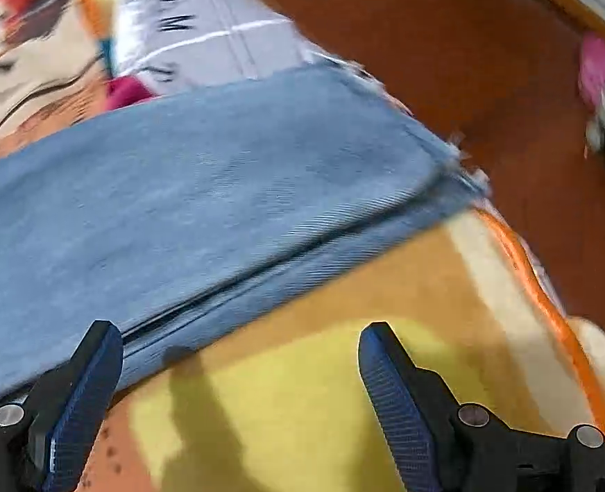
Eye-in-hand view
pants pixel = (112,216)
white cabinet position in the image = Can't see any white cabinet
